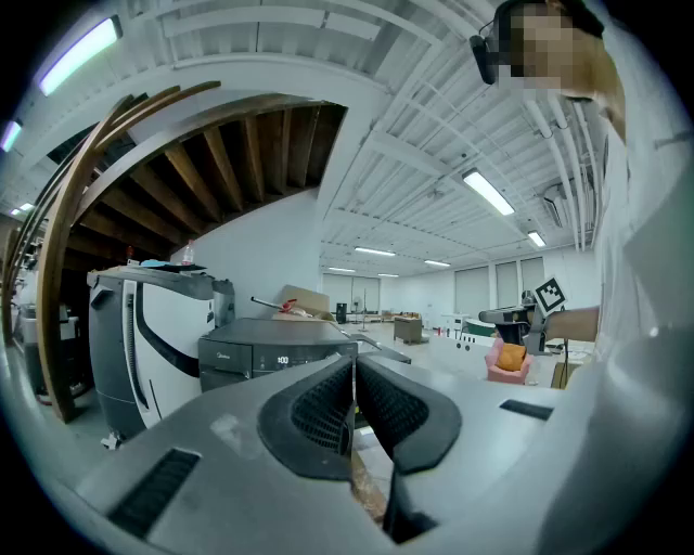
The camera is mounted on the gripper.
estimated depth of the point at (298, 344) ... 0.536 m
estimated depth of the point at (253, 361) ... 0.462 m
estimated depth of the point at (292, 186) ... 1.863 m
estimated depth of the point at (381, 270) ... 5.671 m
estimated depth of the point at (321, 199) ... 2.146 m
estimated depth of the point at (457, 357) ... 2.606 m
